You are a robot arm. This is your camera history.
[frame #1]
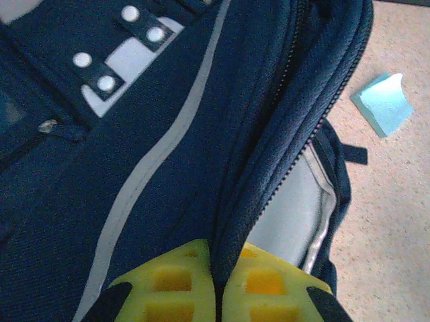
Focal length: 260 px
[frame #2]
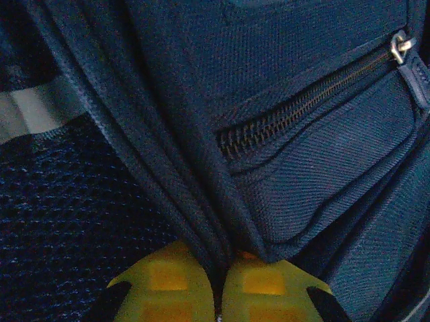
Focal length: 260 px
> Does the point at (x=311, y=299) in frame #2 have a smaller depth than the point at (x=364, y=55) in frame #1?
yes
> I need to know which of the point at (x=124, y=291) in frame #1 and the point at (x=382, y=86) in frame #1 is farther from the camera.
point at (x=382, y=86) in frame #1
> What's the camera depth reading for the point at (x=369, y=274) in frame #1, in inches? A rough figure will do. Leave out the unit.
13
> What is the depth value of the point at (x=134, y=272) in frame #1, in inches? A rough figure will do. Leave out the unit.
3
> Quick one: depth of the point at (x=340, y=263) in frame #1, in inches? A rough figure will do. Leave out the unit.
13
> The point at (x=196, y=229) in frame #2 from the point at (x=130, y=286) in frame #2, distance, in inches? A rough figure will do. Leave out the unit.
1
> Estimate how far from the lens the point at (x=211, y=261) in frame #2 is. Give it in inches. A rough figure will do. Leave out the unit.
3
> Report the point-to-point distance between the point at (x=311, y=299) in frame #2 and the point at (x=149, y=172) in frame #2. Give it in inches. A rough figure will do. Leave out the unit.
2
